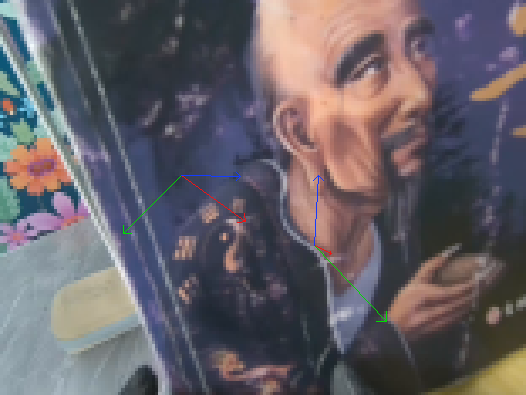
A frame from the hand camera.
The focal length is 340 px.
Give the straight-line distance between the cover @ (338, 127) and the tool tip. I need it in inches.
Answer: I estimate 2.7 inches.
